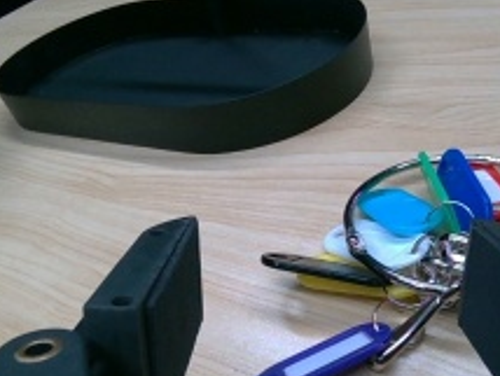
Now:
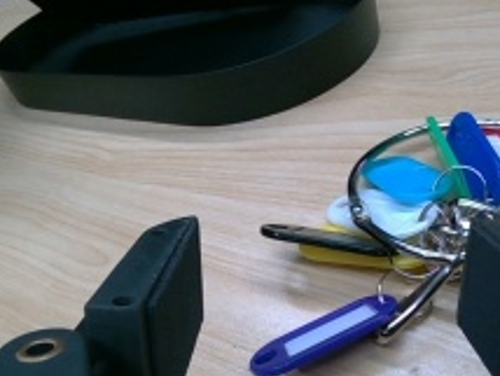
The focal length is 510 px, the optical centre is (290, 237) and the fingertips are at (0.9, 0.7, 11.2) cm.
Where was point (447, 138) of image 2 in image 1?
[438, 173]
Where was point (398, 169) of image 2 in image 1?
[391, 201]
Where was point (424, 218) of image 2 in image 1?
[416, 250]
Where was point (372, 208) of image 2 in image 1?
[367, 238]
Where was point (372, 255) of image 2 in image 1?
[368, 285]
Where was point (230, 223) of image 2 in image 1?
[229, 249]
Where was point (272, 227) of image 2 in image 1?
[272, 257]
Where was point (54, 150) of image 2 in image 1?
[56, 174]
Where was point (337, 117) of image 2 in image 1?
[333, 148]
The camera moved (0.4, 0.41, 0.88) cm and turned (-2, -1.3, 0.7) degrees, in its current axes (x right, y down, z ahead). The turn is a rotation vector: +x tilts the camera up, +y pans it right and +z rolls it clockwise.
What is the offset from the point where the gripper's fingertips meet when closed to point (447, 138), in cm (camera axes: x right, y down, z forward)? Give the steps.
Match in image 1: (438, 173)
Lens distortion: small
Without the rotation = (438, 173) rotated by (2, 1.3, -0.7) degrees = (451, 152)
Parallax in y = 152 - 138 = 14 px
Pixels from centre = 152 - 237 = -85 px
Depth = (focal length · move down - pixels from centre · move ahead) / parallax = (510 · 0.41 - (-85) · 0.88) / 14 = (209.1 - (-74.8)) / 14 = 283.9 / 14 = 20.3 cm
Right of the camera = (x - centre x) · depth / focal length = (447 - 290) · 20.3 / 510 = 6.2 cm
Down from the camera = (y - centre y) · depth / focal length = (138 - 237) · 20.3 / 510 = -3.9 cm
From the fingertips = (right, down, depth) - fingertips = (6.2, -3.9, 20.3) - (0.9, 0.7, 11.2) = (5.3, -4.6, 9.1) cm
Would closing now pinch that exact spot? no
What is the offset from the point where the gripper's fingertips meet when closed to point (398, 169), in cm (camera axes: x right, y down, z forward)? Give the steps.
Match in image 1: (391, 201)
Lens distortion: small
Without the rotation = (391, 201) rotated by (2, 1.3, -0.7) degrees = (403, 182)
Parallax in y = 182 - 169 = 13 px
Pixels from centre = 182 - 237 = -55 px
Depth = (focal length · move down - pixels from centre · move ahead) / parallax = (510 · 0.41 - (-55) · 0.88) / 13 = (209.1 - (-48.4)) / 13 = 257.5 / 13 = 19.8 cm
Right of the camera = (x - centre x) · depth / focal length = (398 - 290) · 19.8 / 510 = 4.2 cm
Down from the camera = (y - centre y) · depth / focal length = (169 - 237) · 19.8 / 510 = -2.6 cm
From the fingertips = (right, down, depth) - fingertips = (4.2, -2.6, 19.8) - (0.9, 0.7, 11.2) = (3.3, -3.3, 8.6) cm
Would closing now pinch that exact spot? no
